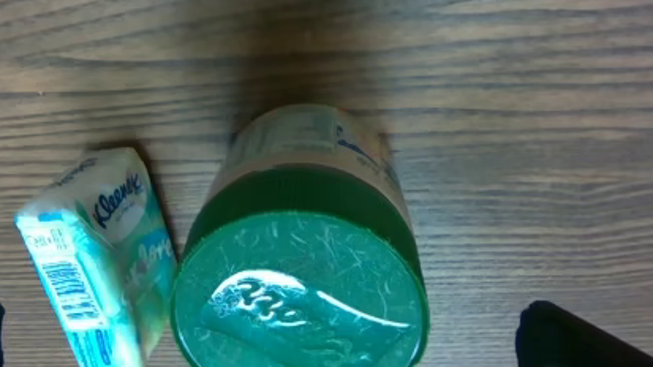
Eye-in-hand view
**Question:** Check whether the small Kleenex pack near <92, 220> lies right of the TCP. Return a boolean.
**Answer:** false

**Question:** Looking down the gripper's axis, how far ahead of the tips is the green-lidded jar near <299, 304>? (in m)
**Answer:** 0.024

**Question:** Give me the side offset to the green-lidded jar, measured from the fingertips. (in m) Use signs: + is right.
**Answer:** 0.007

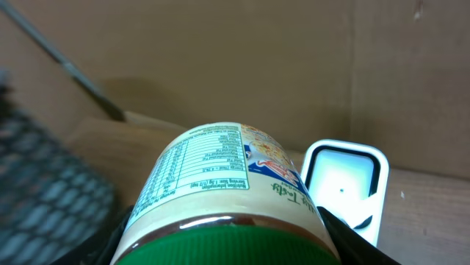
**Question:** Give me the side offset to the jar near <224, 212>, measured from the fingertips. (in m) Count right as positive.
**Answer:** -0.002

